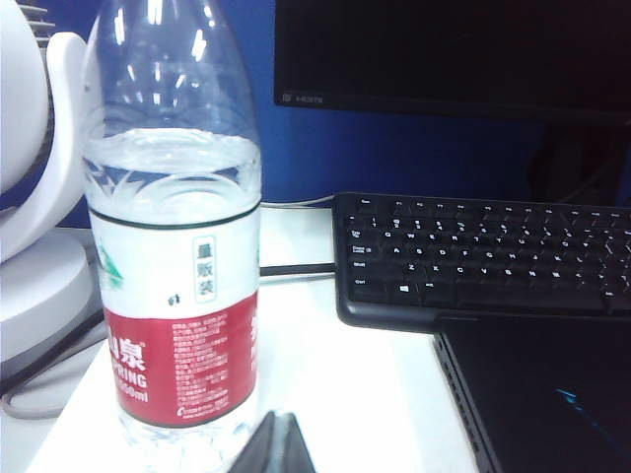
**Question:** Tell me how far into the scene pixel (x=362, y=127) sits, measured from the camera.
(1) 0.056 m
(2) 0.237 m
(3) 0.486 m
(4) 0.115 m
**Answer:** 3

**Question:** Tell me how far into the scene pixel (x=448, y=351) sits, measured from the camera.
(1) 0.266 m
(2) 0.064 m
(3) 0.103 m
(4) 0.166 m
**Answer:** 1

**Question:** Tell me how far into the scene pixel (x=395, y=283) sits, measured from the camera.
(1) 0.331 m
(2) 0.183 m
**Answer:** 1

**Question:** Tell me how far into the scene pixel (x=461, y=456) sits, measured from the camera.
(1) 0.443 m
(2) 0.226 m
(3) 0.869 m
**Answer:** 2

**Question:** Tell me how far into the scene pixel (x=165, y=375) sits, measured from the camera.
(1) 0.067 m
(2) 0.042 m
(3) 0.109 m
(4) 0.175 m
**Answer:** 4

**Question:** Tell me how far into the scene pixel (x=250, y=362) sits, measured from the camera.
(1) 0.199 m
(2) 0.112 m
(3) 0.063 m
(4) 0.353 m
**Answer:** 1

